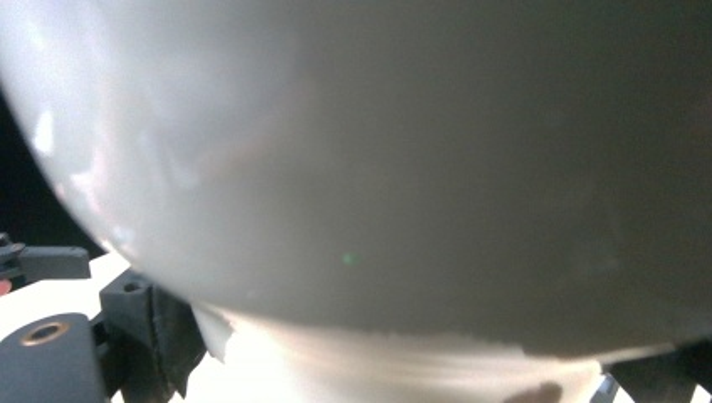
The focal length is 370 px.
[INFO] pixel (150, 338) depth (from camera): 7.6 cm
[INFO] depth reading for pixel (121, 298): 7.5 cm
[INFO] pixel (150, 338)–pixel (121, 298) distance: 1.0 cm
